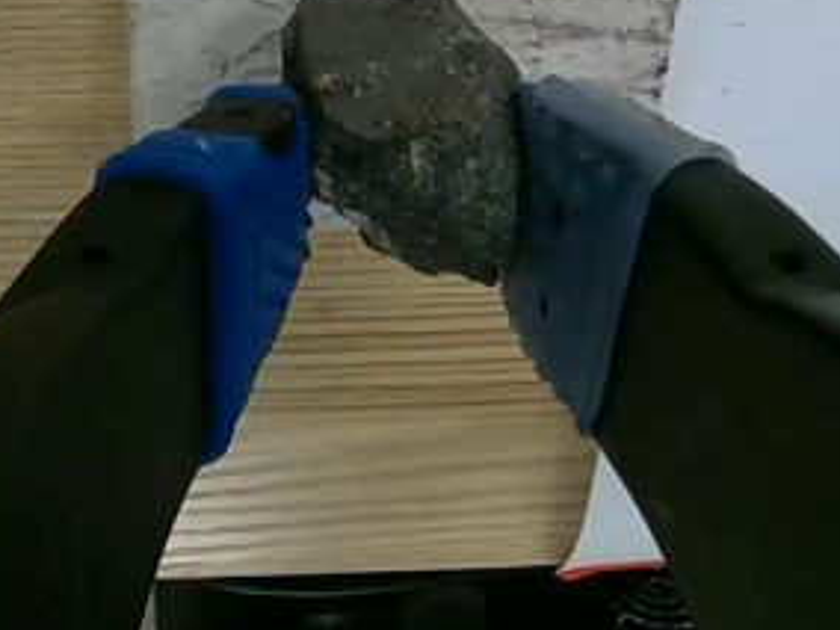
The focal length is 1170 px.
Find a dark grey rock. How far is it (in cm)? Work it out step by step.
Position in the image: (409, 93)
Endpoints: (312, 134), (516, 134)
Size in pixels = 516 − 312 = 204 px
Real size ≈ 2.2 cm
Distance = focal length × real size / size in pixels = 1170 × 2.2 / 204 = 12.6 cm
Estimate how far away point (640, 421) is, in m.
0.114
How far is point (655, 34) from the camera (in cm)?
12.8
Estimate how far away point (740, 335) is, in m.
0.095
